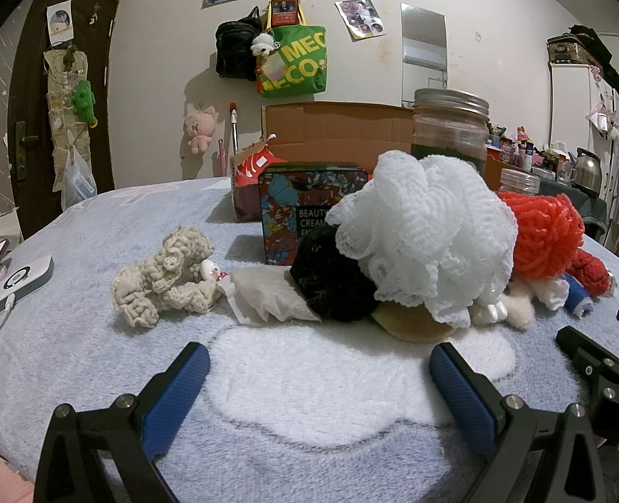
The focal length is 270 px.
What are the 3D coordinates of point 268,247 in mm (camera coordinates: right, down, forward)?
(-28, -3, 179)

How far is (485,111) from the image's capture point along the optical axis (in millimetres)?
131

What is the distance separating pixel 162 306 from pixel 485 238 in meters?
0.15

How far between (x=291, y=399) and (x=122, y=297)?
0.10 meters

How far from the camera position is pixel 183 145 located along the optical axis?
1308 millimetres

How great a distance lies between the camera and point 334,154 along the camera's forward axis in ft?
1.55

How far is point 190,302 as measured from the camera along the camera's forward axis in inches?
5.13

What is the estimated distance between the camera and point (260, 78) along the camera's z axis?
40.97 inches

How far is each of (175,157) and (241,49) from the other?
28.02 inches

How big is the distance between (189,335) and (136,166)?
5.470ft

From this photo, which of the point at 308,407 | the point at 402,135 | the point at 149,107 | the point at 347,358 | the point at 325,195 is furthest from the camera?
the point at 149,107

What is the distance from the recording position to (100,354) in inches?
3.89

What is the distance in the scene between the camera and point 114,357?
9.9 cm

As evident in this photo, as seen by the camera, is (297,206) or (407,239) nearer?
(407,239)

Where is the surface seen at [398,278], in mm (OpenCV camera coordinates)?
(35, 10, 101)

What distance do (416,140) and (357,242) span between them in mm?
107

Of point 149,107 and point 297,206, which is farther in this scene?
point 149,107

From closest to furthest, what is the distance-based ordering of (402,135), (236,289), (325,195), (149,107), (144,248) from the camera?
(236,289), (325,195), (144,248), (402,135), (149,107)

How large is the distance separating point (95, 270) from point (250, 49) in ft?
4.03

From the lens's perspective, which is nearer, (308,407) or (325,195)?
(308,407)

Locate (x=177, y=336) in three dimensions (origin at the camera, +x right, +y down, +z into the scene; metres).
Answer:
(-0.067, 0.041, 0.116)

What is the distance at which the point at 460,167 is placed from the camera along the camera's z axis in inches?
3.97

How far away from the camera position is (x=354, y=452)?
6.7 centimetres
